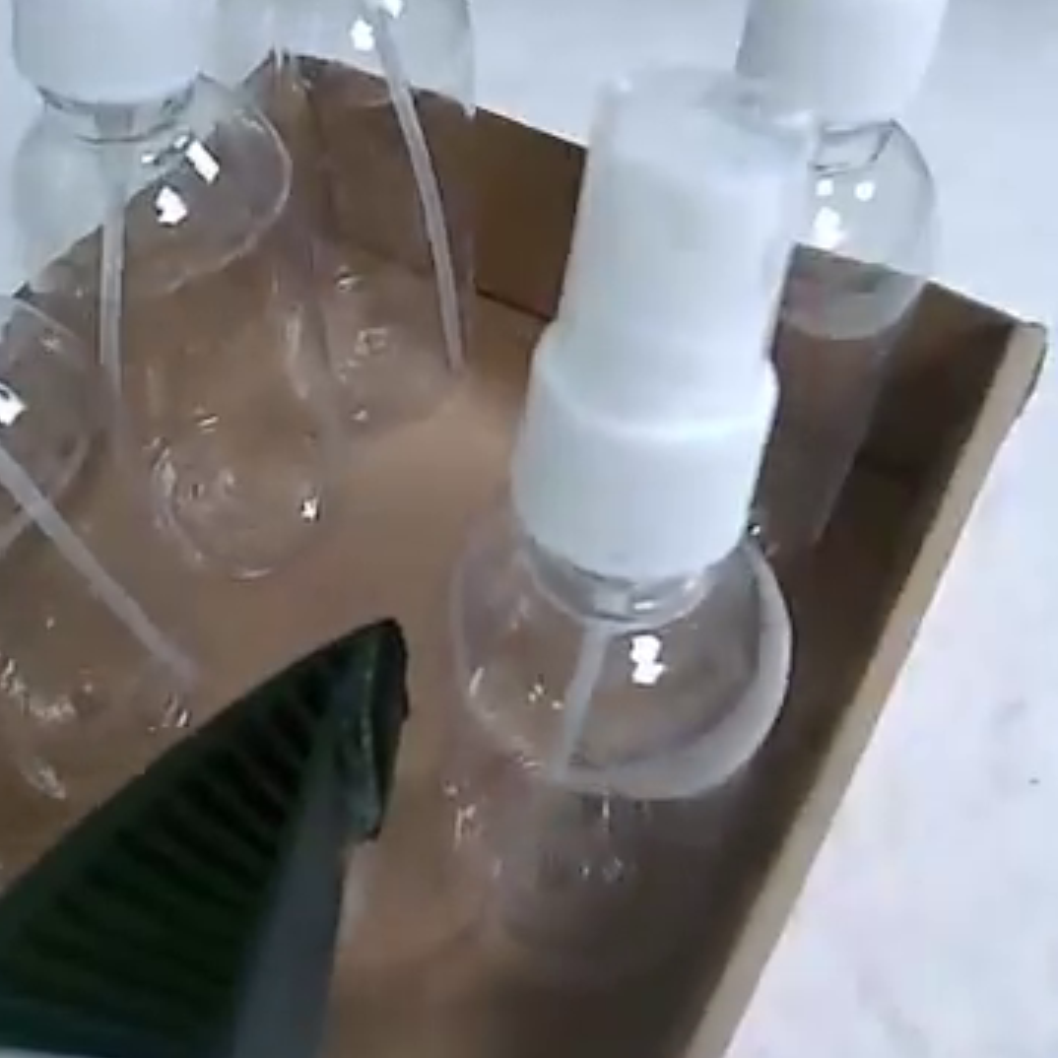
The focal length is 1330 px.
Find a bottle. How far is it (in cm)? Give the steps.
Pixel: (152, 166)
Endpoints: (19, 210), (283, 144)
Size in the image = √((283 - 19)² + (210 - 144)²) = 272 px
Real size ≈ 3.7 cm
Depth = focal length × real size / size in the image = 1330 × 3.7 / 272 = 18.1 cm
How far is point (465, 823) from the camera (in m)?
0.221
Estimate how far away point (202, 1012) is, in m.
0.086
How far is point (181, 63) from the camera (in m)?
0.167
